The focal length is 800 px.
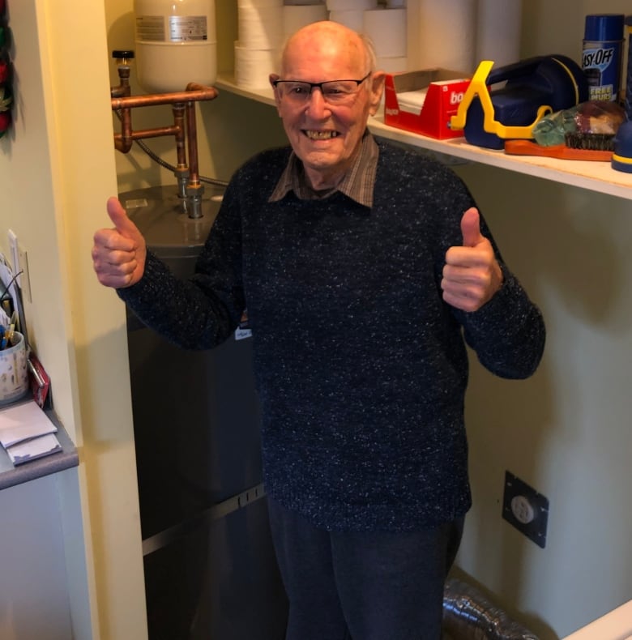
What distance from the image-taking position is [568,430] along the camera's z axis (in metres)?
1.57

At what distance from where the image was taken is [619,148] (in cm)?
102

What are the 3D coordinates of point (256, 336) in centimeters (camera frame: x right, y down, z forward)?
(-10, 3, 129)

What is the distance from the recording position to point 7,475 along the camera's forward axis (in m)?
1.24

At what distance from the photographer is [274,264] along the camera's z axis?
4.05 ft

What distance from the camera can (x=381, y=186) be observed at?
3.85 ft

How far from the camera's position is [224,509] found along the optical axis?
1.63m

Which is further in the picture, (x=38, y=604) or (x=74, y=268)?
(x=38, y=604)

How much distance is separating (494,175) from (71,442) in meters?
0.94

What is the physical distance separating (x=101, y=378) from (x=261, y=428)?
10.8 inches

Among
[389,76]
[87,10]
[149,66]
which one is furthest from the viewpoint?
[149,66]

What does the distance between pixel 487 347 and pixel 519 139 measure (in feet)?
0.99

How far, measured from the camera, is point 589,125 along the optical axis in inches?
42.8

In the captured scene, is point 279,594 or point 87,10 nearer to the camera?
point 87,10

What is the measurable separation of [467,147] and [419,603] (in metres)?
0.72

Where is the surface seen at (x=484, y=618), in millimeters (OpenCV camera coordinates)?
(367, 649, 1750)

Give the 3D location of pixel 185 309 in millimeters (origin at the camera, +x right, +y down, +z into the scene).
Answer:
(-200, -17, 1239)

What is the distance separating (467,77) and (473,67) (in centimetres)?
7

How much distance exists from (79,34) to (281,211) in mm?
379

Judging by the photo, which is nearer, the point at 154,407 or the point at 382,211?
the point at 382,211

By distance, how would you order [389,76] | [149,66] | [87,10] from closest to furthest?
1. [87,10]
2. [389,76]
3. [149,66]

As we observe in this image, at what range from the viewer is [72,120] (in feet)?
3.76

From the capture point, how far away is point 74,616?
5.05 ft
